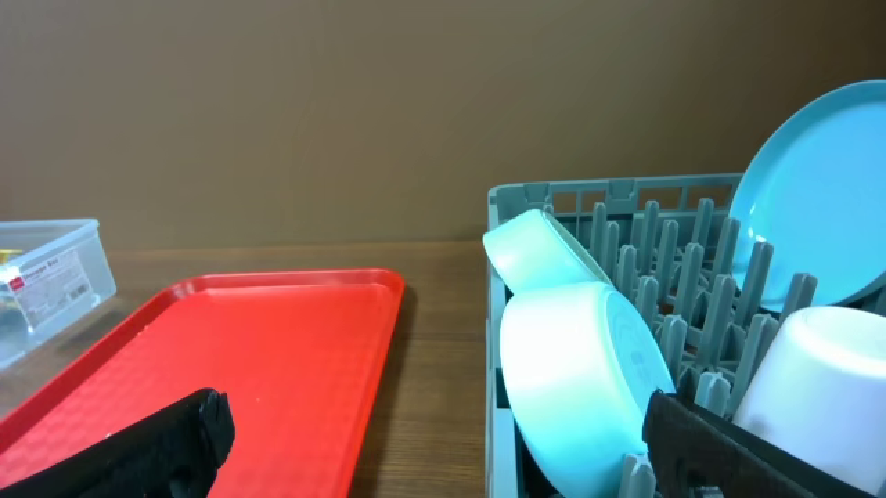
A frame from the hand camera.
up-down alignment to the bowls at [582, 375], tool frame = 65 millimeters down
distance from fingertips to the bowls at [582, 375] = 128 millimeters
